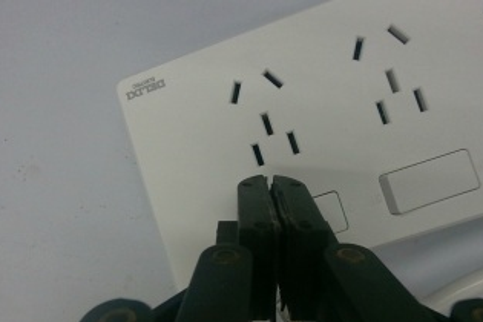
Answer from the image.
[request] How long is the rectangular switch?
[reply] approximately 29mm
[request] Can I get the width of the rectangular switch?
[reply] approximately 13mm
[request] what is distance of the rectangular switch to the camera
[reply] approximately 107mm
